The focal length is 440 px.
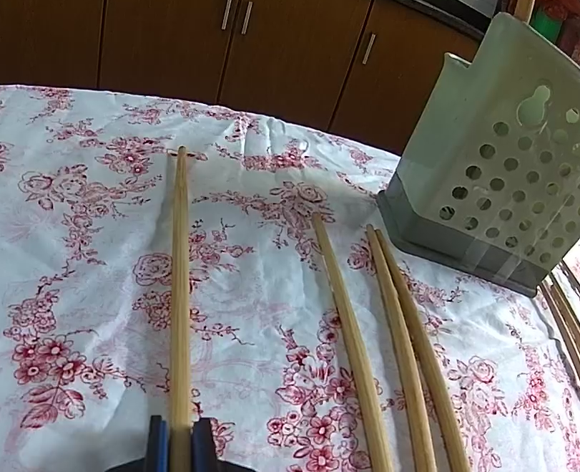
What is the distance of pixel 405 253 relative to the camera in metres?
0.249

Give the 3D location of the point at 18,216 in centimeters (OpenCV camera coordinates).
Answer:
(-11.6, -1.3, 16.7)

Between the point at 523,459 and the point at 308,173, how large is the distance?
19.9cm

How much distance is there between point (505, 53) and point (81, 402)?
22.6cm

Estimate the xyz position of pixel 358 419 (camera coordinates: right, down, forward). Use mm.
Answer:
(27, 64, 149)

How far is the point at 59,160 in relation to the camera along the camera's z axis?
0.208 meters

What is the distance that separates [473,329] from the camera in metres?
0.219

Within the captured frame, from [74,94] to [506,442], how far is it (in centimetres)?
33.4

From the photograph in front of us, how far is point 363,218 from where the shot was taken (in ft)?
0.847

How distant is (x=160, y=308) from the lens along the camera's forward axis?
0.510 feet

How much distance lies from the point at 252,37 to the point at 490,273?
117.9cm

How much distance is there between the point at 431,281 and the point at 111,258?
0.168m

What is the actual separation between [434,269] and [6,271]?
21.9 centimetres

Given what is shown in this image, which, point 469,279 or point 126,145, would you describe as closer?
point 126,145

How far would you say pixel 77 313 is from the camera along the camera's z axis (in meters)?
0.140

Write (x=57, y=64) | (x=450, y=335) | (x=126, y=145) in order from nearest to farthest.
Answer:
(x=450, y=335) < (x=126, y=145) < (x=57, y=64)

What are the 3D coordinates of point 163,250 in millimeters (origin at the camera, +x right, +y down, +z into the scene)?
(-53, 6, 179)

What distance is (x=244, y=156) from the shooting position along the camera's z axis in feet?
0.882

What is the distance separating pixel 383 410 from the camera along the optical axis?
0.513 feet

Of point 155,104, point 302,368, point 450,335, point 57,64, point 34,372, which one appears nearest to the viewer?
point 34,372

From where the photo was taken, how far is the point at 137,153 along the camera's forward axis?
23.4cm

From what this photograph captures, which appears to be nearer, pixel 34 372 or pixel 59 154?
pixel 34 372

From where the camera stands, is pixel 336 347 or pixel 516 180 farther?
pixel 516 180
